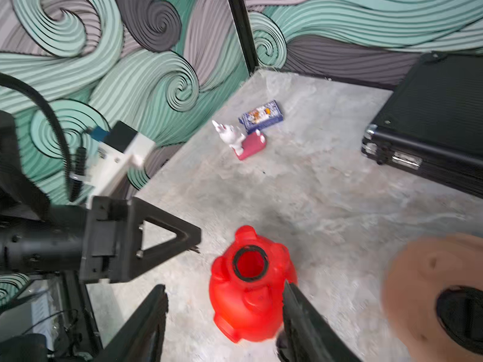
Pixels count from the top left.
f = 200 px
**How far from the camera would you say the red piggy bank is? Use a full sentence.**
The red piggy bank appears at a camera distance of 248 mm.

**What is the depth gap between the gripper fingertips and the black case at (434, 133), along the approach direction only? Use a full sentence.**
The black case lies ahead of the gripper tips, along the gripper axis, by 216 mm.

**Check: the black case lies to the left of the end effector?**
no

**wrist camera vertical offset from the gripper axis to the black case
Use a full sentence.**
The vertical component of the black case's offset from the gripper axis, in the wrist image, is 15 mm up.

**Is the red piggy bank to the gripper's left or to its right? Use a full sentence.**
Horizontally, the red piggy bank is offset from the gripper to the right.

